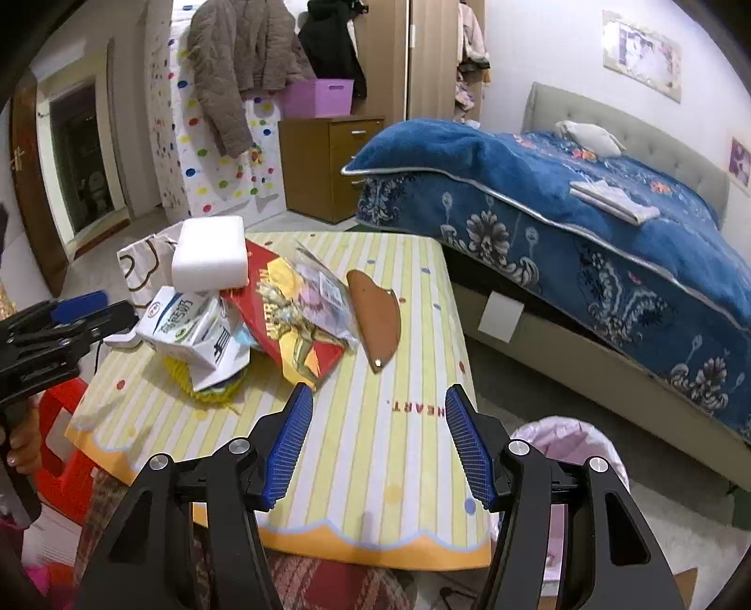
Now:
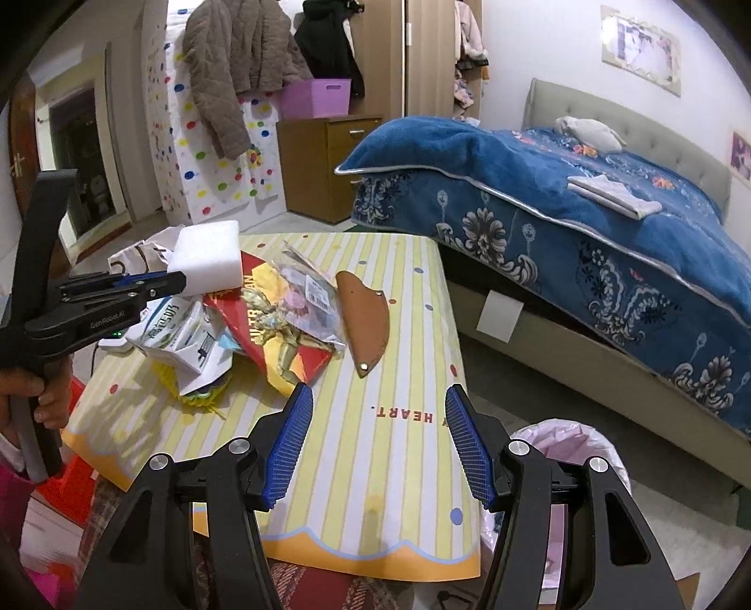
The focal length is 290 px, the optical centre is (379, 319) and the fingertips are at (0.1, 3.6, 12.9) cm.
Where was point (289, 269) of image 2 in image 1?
[303, 265]
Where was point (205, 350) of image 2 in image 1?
[221, 345]
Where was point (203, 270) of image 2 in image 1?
[209, 267]
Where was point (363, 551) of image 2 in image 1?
[382, 541]
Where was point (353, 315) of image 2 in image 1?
[365, 312]
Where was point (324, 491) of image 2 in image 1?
[343, 484]
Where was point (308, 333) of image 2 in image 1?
[323, 328]
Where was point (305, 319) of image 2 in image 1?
[321, 314]
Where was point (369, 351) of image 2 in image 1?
[382, 347]
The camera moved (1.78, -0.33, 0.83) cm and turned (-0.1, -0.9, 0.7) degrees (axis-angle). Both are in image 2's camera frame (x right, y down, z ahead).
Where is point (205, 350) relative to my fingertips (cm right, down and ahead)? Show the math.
Same point in image 1: (221, 345)
Lens distortion: too large to triangulate
Depth by eye ≈ 22.3 cm
Right of the camera ≈ -15.4 cm
Down from the camera ≈ 2.8 cm
From the fingertips = (right, down, depth) − fingertips = (-15.4, 2.8, 22.3) − (0.1, 3.6, 12.9) = (-15.5, -0.8, 9.4) cm
Between the fingers? no
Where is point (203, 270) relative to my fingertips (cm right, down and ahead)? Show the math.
Same point in image 1: (209, 267)
Lens distortion: too large to triangulate
Depth by eye ≈ 20.3 cm
Right of the camera ≈ -14.3 cm
Down from the camera ≈ -4.0 cm
From the fingertips = (right, down, depth) − fingertips = (-14.3, -4.0, 20.3) − (0.1, 3.6, 12.9) = (-14.4, -7.6, 7.4) cm
Between the fingers? no
